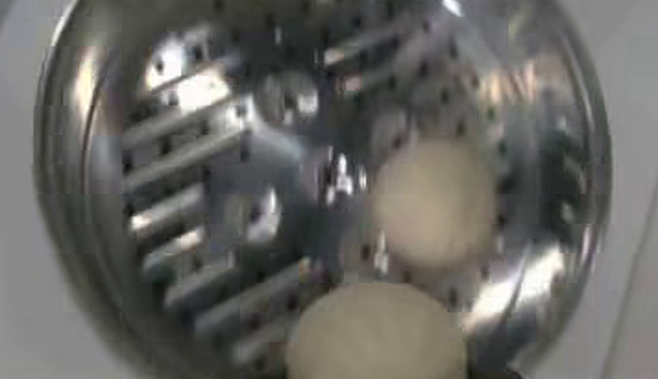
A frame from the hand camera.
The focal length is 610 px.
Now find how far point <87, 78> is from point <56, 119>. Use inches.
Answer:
1.6 inches
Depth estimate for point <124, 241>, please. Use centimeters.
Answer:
35.7 centimeters
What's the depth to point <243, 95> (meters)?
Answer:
0.384 meters
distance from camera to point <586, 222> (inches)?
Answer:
12.8 inches
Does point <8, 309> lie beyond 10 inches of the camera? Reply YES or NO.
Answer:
YES
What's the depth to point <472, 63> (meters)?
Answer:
0.381 meters
